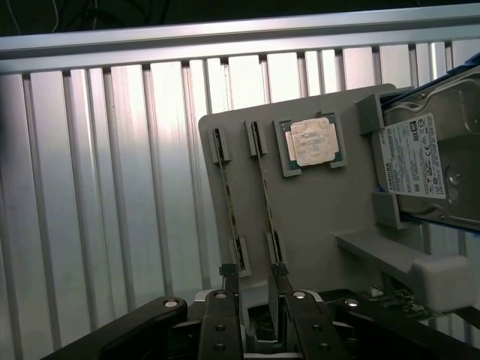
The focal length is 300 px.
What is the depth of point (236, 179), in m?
0.30
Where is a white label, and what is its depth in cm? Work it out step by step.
Position in the image: (409, 144)
Opposite edges: (405, 121), (417, 196)
Size in the image = √((417 - 405)² + (196 - 121)²) = 76 px
Real size ≈ 6.1 cm
Distance from the camera = focal length × real size / size in the image = 300 × 6.1 / 76 = 24.1 cm
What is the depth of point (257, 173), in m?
0.30
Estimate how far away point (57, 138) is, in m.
0.30
